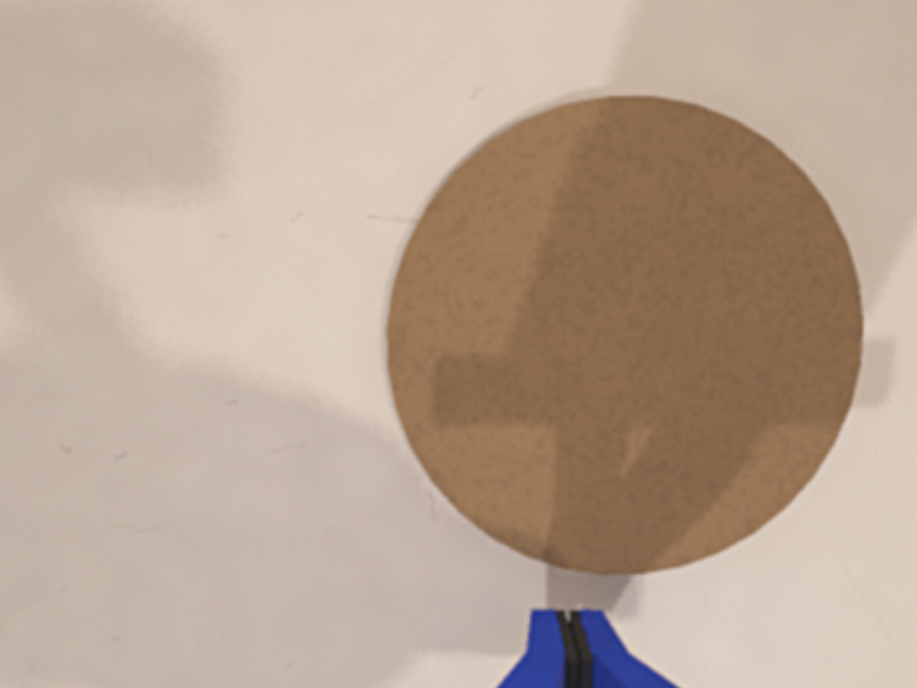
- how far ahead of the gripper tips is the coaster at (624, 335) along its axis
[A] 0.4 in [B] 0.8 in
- A
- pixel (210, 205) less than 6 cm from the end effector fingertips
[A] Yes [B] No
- B
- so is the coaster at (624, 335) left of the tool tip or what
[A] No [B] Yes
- A
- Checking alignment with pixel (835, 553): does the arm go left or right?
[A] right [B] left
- A
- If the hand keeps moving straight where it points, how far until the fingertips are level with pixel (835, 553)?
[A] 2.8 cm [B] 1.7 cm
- B
